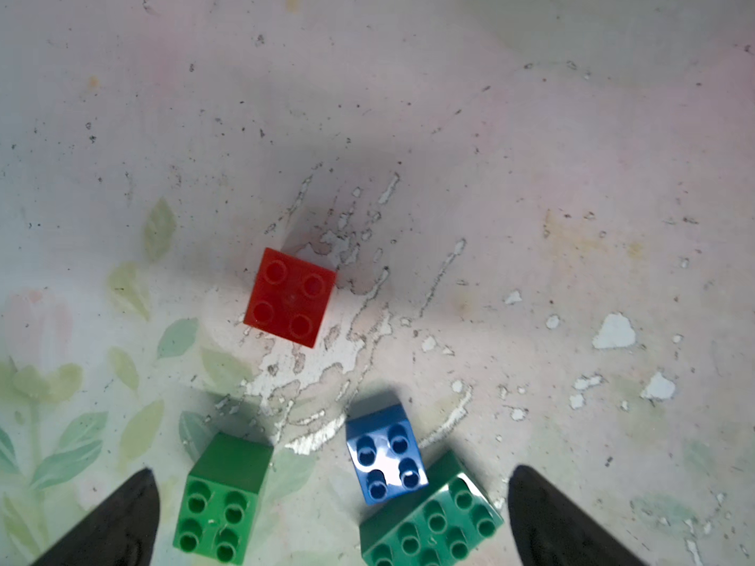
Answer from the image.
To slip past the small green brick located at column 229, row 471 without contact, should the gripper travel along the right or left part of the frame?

right

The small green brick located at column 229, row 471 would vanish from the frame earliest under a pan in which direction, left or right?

right

